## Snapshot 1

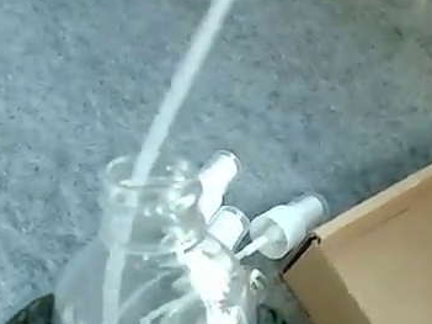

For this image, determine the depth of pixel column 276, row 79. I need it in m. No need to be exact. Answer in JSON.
{"answer_m": 0.36}
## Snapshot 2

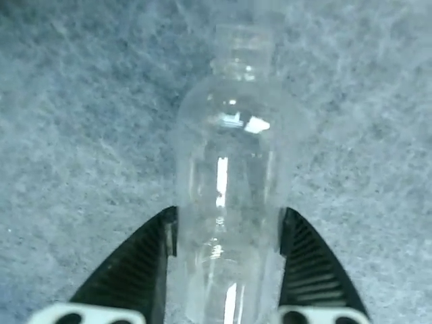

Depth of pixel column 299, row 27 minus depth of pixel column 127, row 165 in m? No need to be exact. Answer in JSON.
{"answer_m": -0.03}
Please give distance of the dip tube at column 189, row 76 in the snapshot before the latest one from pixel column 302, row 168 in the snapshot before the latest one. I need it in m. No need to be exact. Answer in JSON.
{"answer_m": 0.09}
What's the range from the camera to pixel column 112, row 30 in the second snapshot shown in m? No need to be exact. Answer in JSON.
{"answer_m": 0.11}
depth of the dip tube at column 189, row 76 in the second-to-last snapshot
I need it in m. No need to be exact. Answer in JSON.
{"answer_m": 0.34}
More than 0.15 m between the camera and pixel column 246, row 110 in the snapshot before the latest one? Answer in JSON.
{"answer": true}
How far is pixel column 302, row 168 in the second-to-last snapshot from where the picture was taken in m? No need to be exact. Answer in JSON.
{"answer_m": 0.32}
